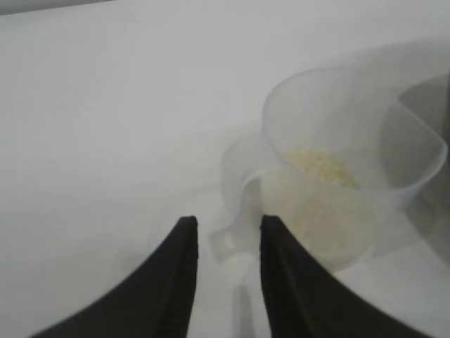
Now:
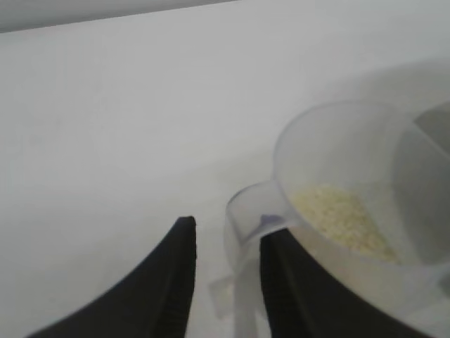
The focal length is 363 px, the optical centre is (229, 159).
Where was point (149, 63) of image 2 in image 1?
[154, 44]
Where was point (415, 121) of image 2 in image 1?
[401, 96]
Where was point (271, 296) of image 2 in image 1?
on the gripper
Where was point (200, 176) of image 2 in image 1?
[202, 144]
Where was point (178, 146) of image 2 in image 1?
[182, 118]
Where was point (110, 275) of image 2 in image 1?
[124, 227]
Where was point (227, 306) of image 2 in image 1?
[226, 252]
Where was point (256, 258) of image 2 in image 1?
[252, 213]
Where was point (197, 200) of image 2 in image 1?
[199, 165]
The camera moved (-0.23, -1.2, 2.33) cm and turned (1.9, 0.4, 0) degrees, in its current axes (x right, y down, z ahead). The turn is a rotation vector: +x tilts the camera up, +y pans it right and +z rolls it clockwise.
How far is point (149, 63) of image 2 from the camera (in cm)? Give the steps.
In image 1: (154, 44)
Lens distortion: small
Without the rotation = (154, 44) rotated by (-1.9, -0.4, 0) degrees = (152, 57)
Shift in y = 57 − 63 = -6 px, too small to triangulate
Depth ≈ 30.3 cm
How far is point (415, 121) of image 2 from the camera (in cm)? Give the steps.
In image 1: (401, 96)
Lens distortion: small
Without the rotation = (401, 96) rotated by (-1.9, -0.4, 0) degrees = (397, 109)
Shift in x = 397 − 415 = -18 px
Pixels from centre = 397 − 229 = 168 px
Depth = (focal length × move right − pixels from centre × move ahead) ÷ shift = (363 × (-0.23) − 168 × 2.33) ÷ (-18) = (-83.49 − 391.44) ÷ (-18) = -474.93 ÷ (-18) = 26.4 cm
